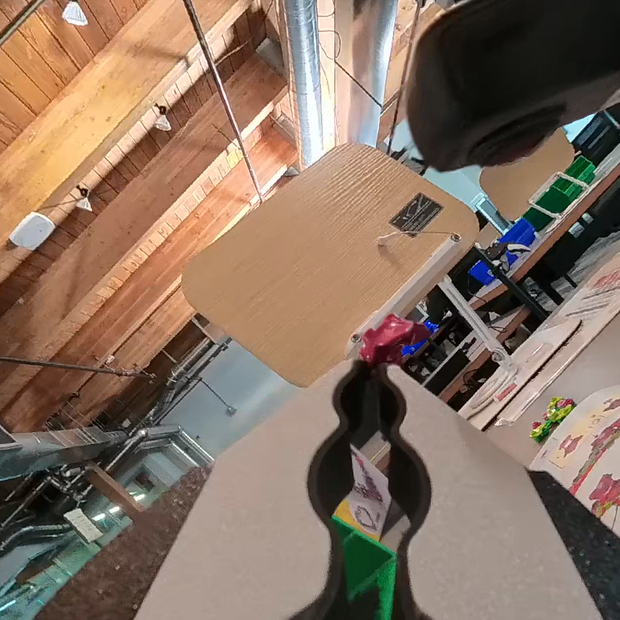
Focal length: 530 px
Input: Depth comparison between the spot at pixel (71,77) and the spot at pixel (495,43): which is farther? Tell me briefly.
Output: The spot at pixel (71,77) is farther.
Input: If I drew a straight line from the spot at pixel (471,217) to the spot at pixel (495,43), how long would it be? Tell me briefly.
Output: That's roughly 618 mm.
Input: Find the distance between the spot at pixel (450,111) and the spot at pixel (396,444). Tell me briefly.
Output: roughly 71 mm
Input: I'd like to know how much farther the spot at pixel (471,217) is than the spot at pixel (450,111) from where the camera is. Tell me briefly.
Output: It's 588 mm farther away.
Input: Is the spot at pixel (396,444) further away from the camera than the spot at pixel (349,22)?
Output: No
